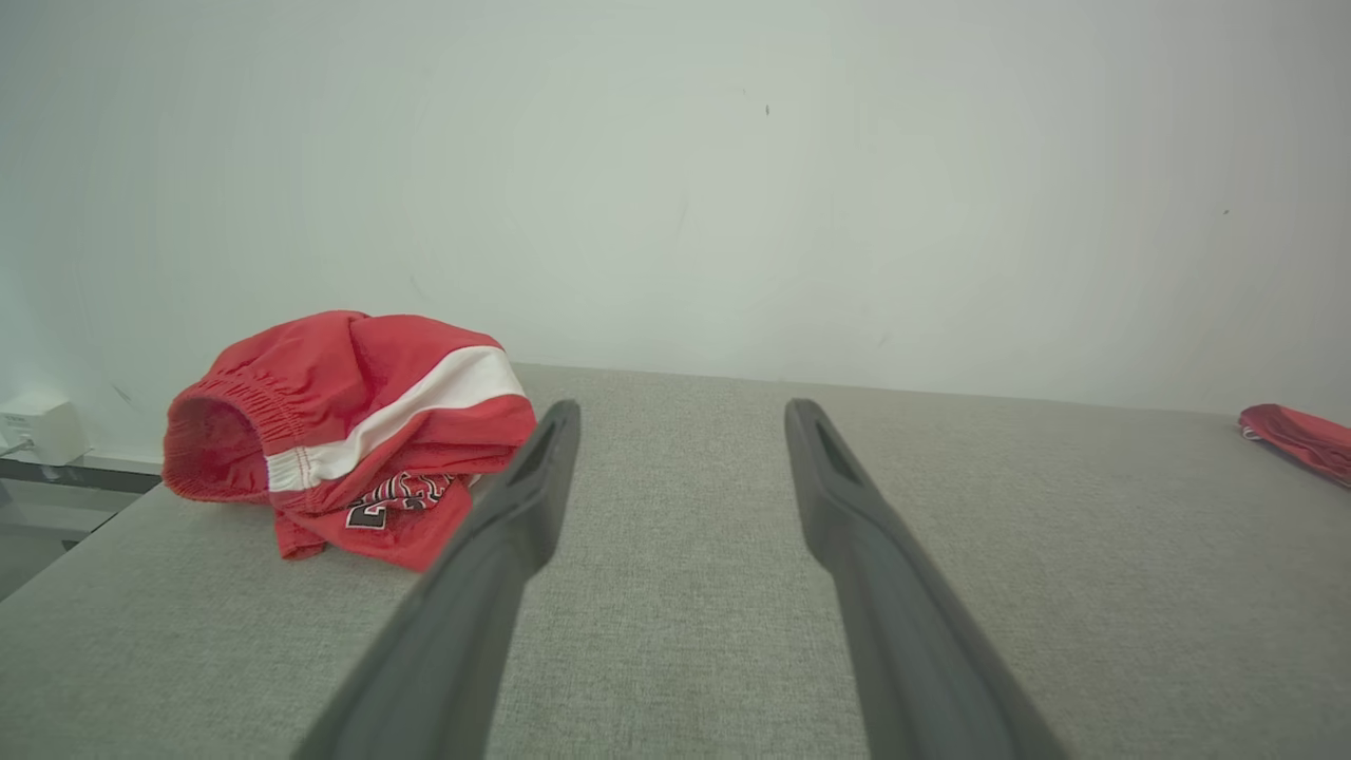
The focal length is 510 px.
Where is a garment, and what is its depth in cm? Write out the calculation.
Position in the image: (354, 410)
Edges: (339, 546), (360, 314)
Span in the image = sqrt((360 - 339)^2 + (546 - 314)^2) = 233 px
True span: about 12.2 cm
Depth = focal length * true span / span in the image = 510 * 12.2 / 233 = 26.7 cm
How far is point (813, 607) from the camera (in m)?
0.25
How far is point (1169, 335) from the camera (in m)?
0.64
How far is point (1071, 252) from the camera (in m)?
0.60
